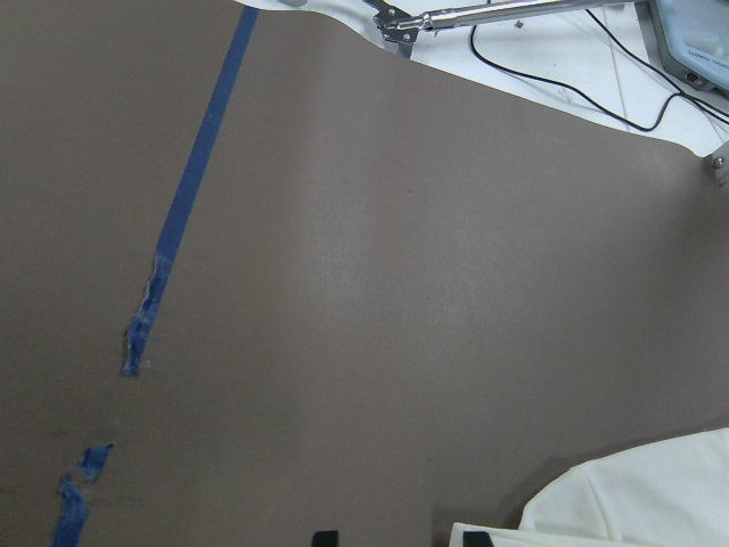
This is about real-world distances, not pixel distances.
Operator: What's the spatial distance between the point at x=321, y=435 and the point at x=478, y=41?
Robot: 50.7 cm
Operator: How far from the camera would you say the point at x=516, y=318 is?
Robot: 29.8 cm
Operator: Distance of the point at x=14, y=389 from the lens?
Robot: 20.9 cm
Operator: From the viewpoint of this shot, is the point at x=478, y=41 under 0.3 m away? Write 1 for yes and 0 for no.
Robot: 0
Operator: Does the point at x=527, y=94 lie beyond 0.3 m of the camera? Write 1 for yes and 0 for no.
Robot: 1
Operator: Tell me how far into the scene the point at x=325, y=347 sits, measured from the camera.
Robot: 25.6 cm
